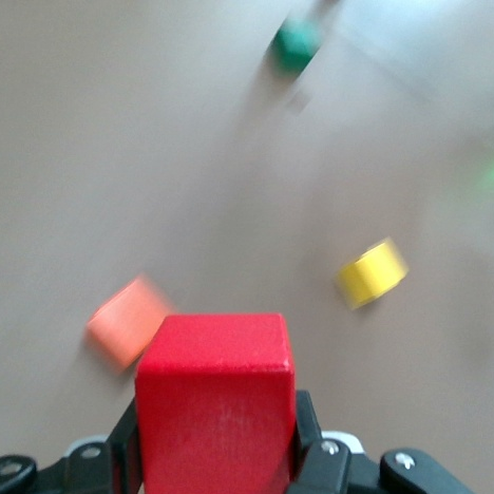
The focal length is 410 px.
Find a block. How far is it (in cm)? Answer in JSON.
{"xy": [215, 374], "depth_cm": 12.7}
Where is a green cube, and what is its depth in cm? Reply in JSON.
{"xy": [298, 37], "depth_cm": 62.0}
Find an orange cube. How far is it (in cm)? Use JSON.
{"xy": [121, 327], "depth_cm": 33.9}
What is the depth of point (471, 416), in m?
0.531
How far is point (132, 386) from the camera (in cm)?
36.9
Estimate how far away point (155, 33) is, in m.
0.552
